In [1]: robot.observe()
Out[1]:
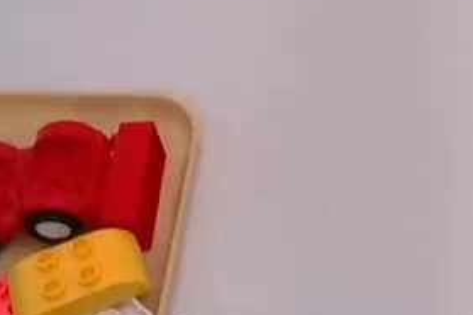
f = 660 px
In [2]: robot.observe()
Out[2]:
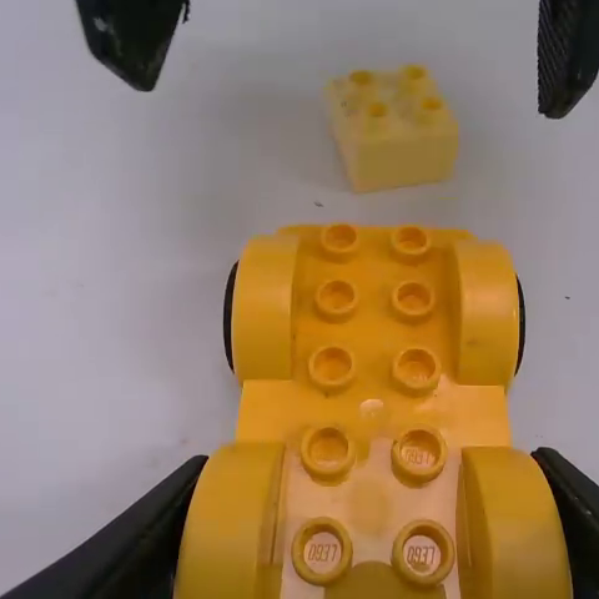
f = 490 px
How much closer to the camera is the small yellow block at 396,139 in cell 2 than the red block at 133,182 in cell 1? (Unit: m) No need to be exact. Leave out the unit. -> 0.21
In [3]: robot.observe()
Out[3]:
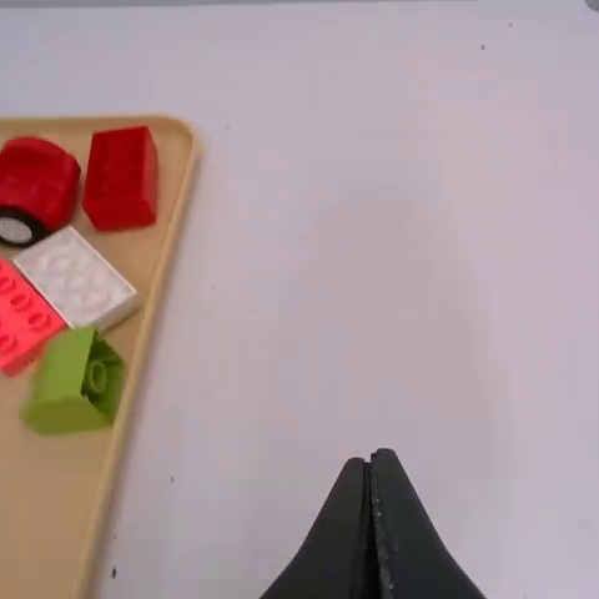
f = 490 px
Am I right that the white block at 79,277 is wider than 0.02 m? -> Yes.
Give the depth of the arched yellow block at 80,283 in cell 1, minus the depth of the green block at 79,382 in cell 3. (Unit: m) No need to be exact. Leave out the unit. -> 0.12
